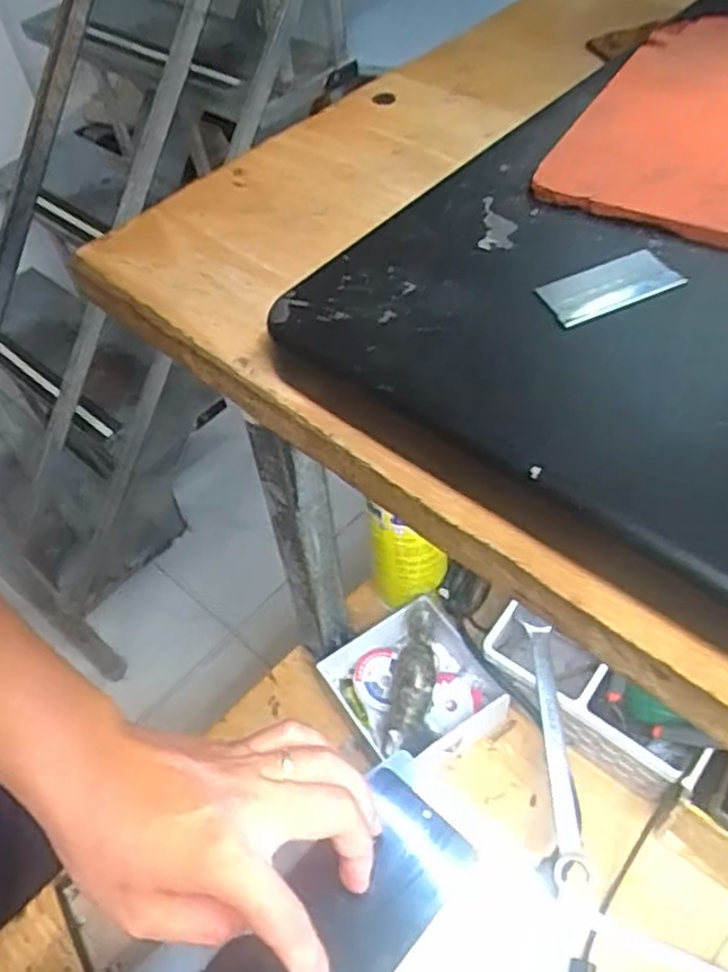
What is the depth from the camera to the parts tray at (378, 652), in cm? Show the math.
Opposite edges: (389, 614), (473, 740)
Actual span parallel to the image plane ≈ 11.3 cm
Span in pixels = √((473 − 389)² + (740 − 614)²) = 151 px
Focal length ≈ 750 px
Distance = focal length × actual span ÷ span in pixels = 750 × 11.3 ÷ 151 = 56.1 cm
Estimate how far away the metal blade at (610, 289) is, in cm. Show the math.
Opposite edges: (548, 310), (668, 266)
Actual span parallel to the image plane ≈ 3.6 cm
Span in pixels = √((668 − 548)² + (310 − 266)²) = 128 px
Distance = focal length × actual span ÷ span in pixels = 750 × 3.6 ÷ 128 = 21.1 cm
